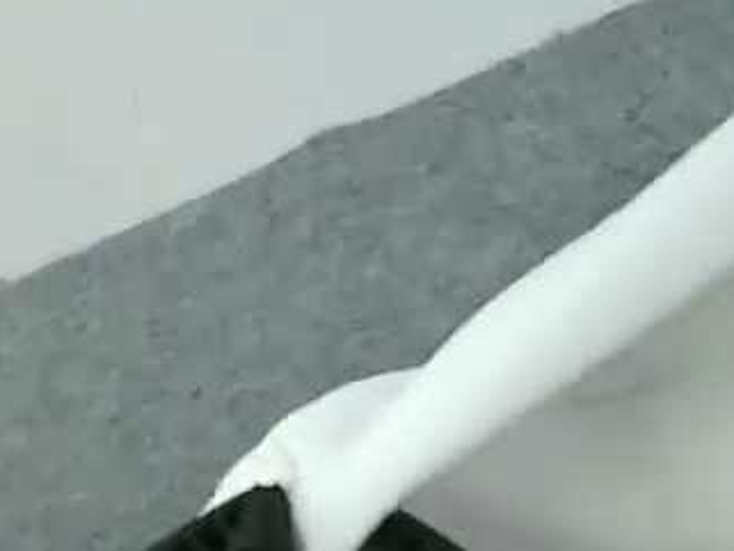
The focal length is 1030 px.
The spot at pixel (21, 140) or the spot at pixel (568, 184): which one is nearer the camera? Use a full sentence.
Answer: Between the spot at pixel (21, 140) and the spot at pixel (568, 184), the one that comes first in depth is the spot at pixel (568, 184).
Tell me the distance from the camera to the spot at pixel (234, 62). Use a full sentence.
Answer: The camera is separated from the spot at pixel (234, 62) by 44.4 cm.
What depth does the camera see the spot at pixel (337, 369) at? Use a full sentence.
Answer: Looking through the camera, the spot at pixel (337, 369) is about 35.9 cm away.
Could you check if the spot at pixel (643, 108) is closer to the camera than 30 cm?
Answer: nope
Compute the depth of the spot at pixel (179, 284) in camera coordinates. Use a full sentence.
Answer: In camera coordinates, the spot at pixel (179, 284) has a depth of 43.8 cm.
